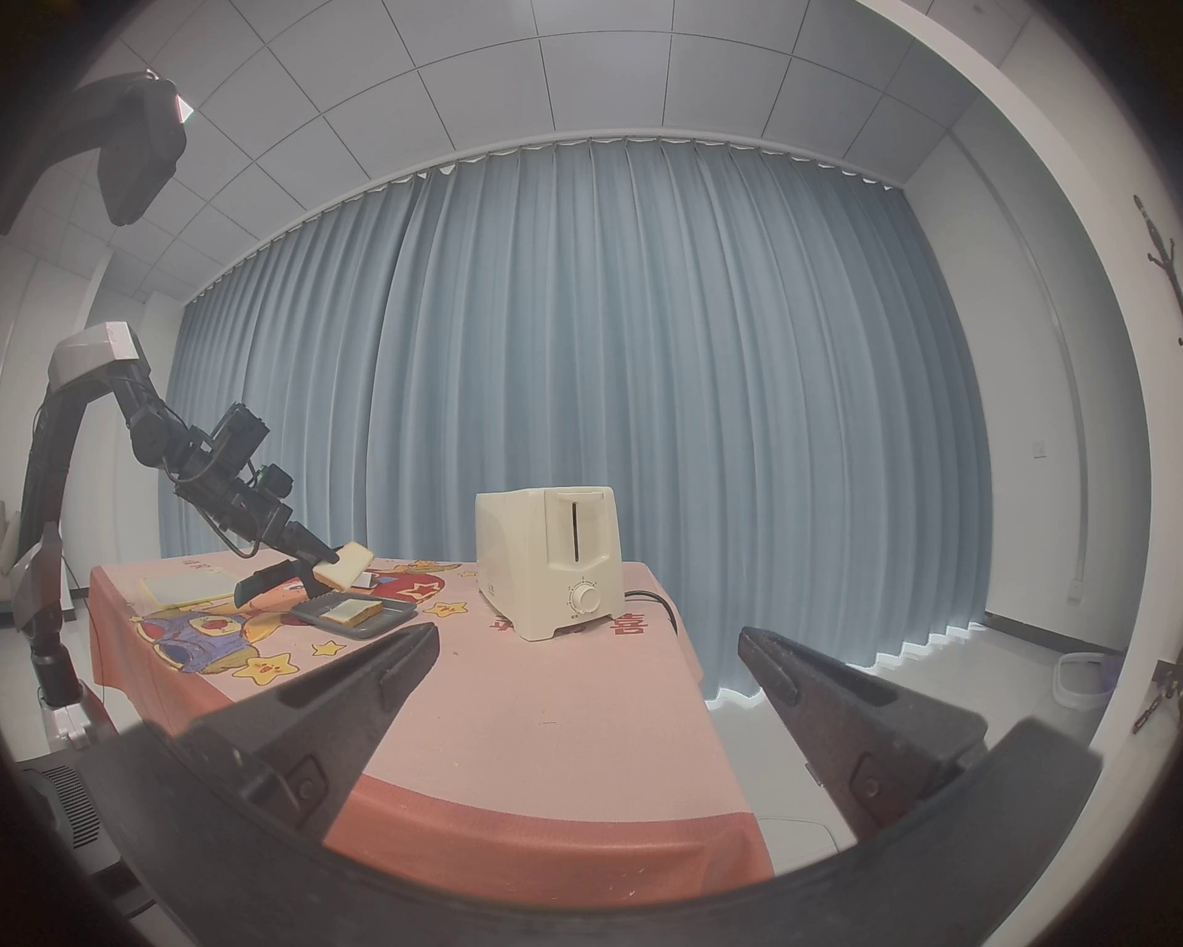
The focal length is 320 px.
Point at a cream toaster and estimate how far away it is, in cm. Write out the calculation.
Location: (549, 578)
Edges: (541, 488), (556, 630)
Apparent size = √((556 - 541)² + (630 - 488)²) = 143 px
True size ≈ 15.1 cm
Depth = focal length × true size / apparent size = 320 × 15.1 / 143 = 33.8 cm
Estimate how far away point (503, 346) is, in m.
1.236
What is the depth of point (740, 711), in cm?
98.8
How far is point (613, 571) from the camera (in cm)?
36.9
